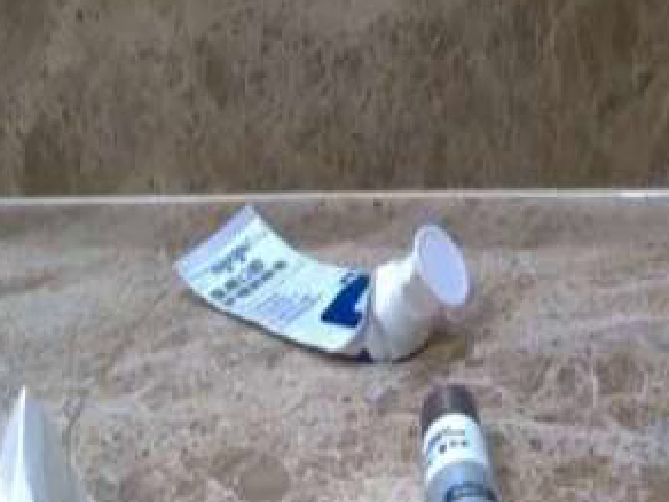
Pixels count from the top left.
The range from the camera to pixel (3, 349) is 38.0 centimeters.
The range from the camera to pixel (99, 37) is 45.7 centimeters.
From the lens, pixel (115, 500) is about 28.1 centimeters away.
